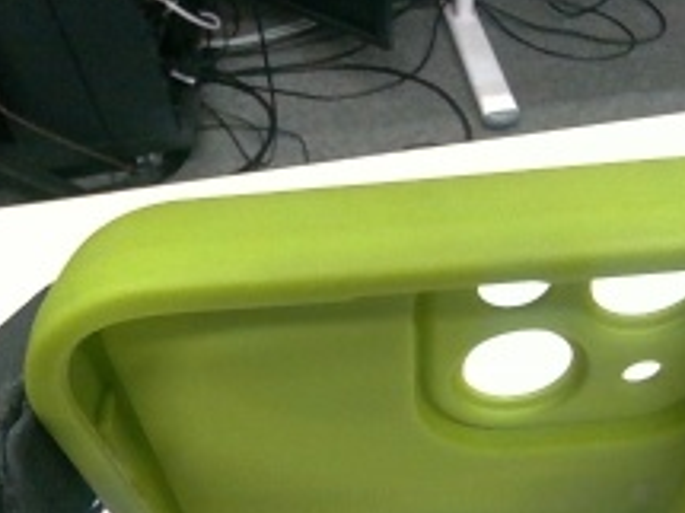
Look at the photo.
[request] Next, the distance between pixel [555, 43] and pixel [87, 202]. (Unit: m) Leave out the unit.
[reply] 1.38
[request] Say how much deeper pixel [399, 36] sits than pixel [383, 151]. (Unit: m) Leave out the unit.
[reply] 0.22
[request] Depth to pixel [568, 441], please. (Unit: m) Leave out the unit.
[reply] 0.08
